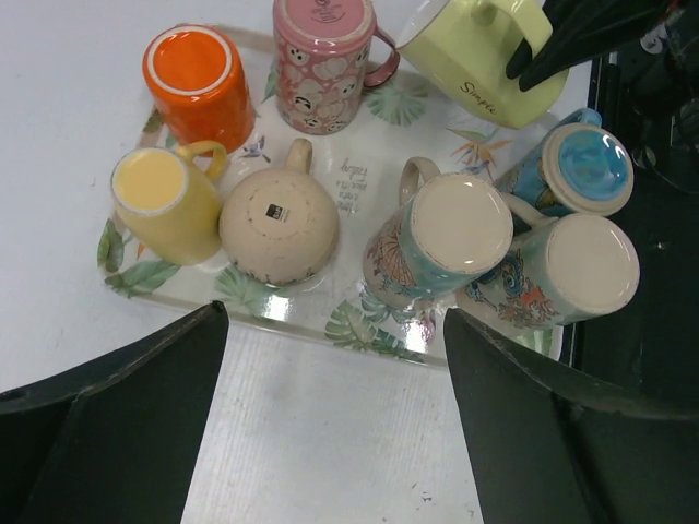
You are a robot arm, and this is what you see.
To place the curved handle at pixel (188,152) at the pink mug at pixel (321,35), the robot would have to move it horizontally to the right in the image.
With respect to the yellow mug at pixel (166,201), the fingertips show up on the right side of the frame.
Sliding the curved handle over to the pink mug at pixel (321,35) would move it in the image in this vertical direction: up.
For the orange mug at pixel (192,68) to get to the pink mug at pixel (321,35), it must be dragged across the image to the right.
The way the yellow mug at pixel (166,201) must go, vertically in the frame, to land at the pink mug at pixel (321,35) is up.
